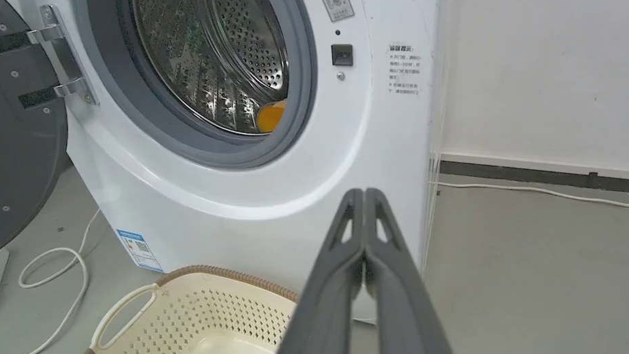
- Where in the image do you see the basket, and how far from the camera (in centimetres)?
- x=194, y=332, 62 centimetres
